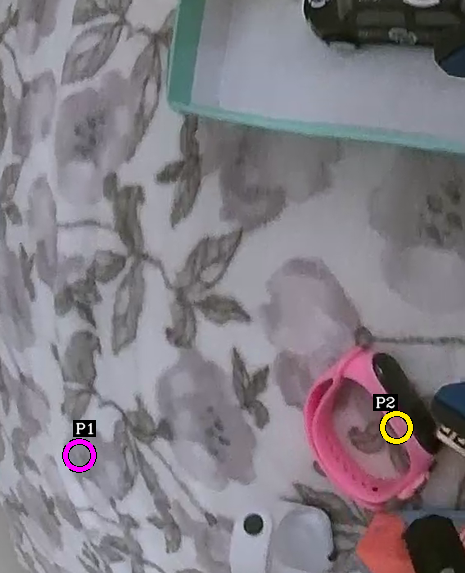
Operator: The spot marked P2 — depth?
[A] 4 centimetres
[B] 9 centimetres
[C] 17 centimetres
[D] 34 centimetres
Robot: [C] 17 centimetres
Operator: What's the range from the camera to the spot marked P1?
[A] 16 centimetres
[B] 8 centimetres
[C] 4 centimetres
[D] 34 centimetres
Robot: [D] 34 centimetres
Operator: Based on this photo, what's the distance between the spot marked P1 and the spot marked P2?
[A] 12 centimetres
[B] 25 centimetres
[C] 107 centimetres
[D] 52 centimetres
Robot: [B] 25 centimetres
